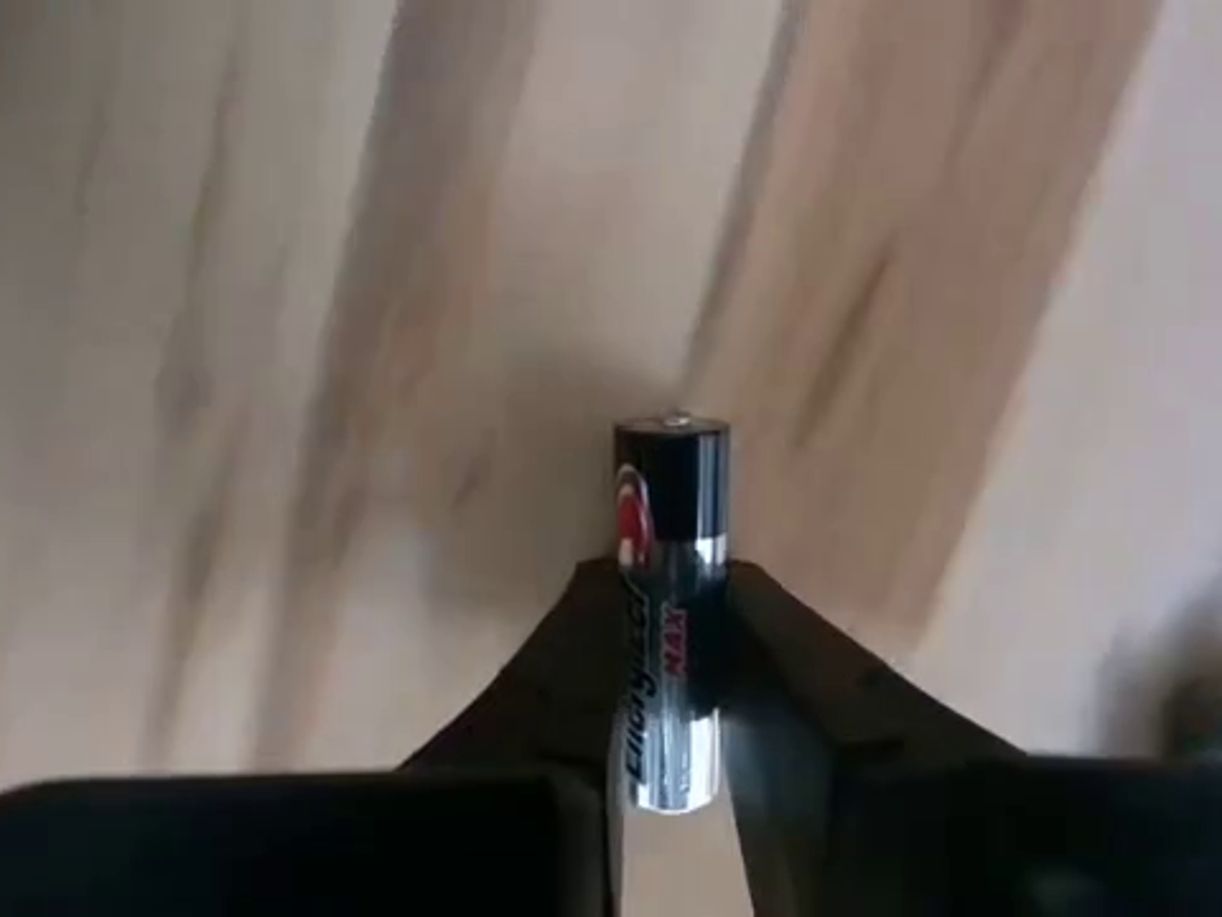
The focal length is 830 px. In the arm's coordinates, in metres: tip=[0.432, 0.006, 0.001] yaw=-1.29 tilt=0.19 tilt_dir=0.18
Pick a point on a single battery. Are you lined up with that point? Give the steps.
Single battery: at (673, 599)
Where the gripper would land: (672, 604)
Gap right in the picture ≈ -0.002 m
Gap up in the picture ≈ 0.006 m
Picture right, in the arm's axes = (cos(yaw), sin(yaw)) = (cos(-1.29), sin(-1.29)) = (0.277, -0.961)
Picture up, in the arm's axes = (-sin(yaw), cos(yaw)) = (0.961, 0.277)
Move = gap right × picture right + gap up × picture up = -0.002 × (0.277, -0.961) + 0.006 × (0.961, 0.277) = (0.005, 0.004) m
New position = tip + move = (0.432, 0.006) + (0.005, 0.004) = (0.437, 0.010) m
Distance to move = √(0.005² + 0.004²) = 0.006 m
Lined up (within 0.02 m)? 0.006 < 0.02, so yes
